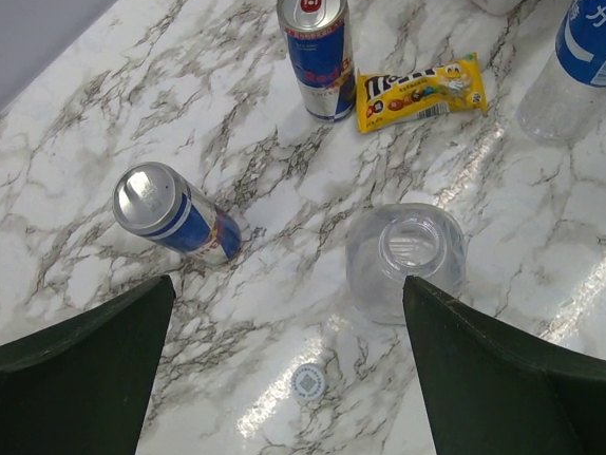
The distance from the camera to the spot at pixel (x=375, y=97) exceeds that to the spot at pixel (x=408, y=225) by 7.9 in.
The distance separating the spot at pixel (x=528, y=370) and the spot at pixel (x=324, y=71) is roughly 12.1 in.
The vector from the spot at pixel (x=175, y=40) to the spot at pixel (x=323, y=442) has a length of 17.8 in.
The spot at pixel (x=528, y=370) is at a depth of 2.7 in.
